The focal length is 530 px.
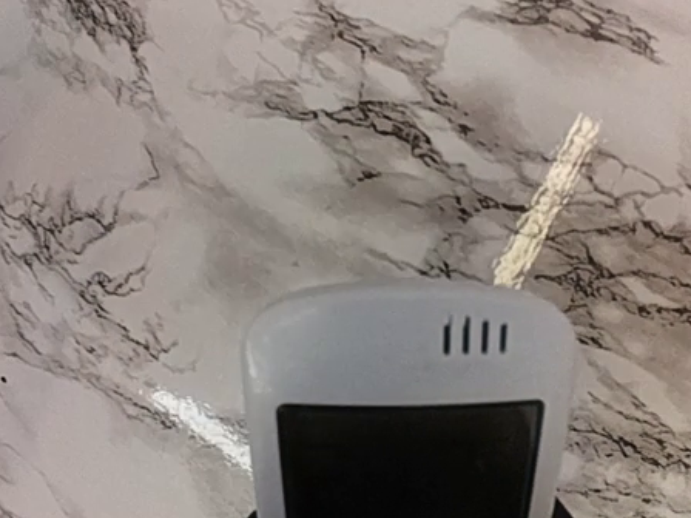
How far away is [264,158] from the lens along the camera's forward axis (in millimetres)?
188

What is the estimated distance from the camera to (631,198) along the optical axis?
0.519ft

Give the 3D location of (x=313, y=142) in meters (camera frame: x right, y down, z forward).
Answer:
(-0.011, -0.041, 0.184)

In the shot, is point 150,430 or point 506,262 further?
point 150,430

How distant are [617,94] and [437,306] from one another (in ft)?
0.44

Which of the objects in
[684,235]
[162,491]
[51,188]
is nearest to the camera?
[684,235]

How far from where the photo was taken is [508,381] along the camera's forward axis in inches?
2.95

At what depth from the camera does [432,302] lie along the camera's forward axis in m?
0.07

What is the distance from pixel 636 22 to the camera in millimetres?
161

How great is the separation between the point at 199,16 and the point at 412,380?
0.19m

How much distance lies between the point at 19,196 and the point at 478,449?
230 mm

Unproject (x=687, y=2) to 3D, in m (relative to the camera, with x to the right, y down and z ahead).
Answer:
(0.128, -0.099, 0.156)

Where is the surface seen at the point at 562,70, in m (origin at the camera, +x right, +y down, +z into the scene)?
(0.074, -0.066, 0.166)

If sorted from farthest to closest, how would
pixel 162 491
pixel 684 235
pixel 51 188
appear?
pixel 51 188 > pixel 162 491 > pixel 684 235

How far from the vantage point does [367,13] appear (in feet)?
0.60

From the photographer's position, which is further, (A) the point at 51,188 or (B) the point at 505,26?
(A) the point at 51,188

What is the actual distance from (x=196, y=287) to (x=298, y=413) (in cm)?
12.5

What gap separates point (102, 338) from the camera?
19.9cm

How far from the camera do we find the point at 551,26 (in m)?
0.17

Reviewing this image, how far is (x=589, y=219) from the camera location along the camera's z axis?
0.529 feet

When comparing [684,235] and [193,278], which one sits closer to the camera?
[684,235]

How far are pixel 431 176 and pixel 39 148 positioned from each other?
6.95 inches

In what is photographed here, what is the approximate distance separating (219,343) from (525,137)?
128mm
